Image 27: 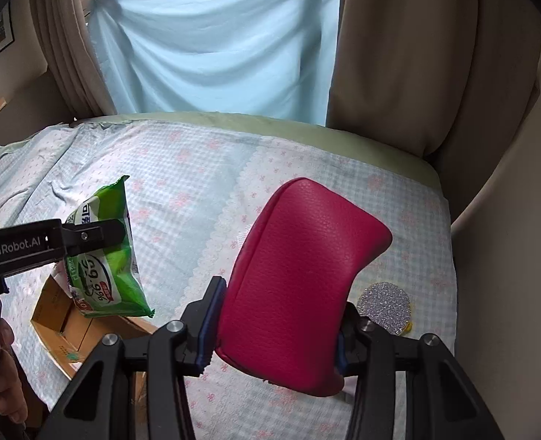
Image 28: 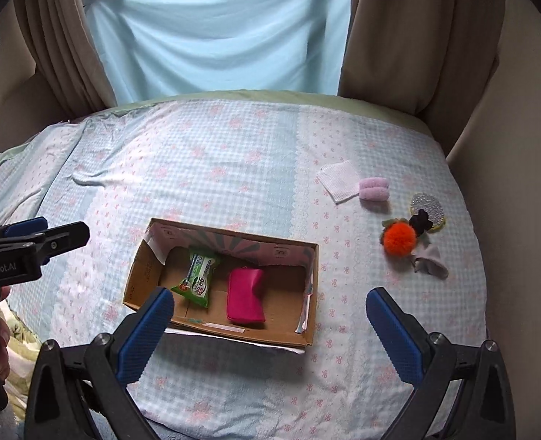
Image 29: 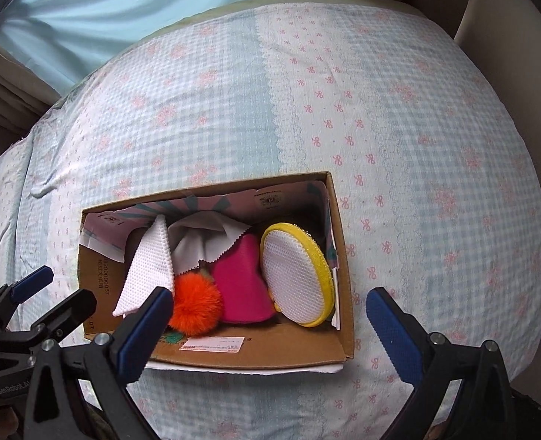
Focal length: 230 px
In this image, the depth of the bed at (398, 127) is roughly 29 cm.
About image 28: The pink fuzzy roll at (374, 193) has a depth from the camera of 49 cm.
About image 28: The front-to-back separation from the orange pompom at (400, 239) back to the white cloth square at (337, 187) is 13 cm.
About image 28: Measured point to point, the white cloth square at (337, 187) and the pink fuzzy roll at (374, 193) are 10 cm apart.
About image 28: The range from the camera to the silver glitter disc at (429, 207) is 49 cm.
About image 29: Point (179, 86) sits 37 cm from the camera.
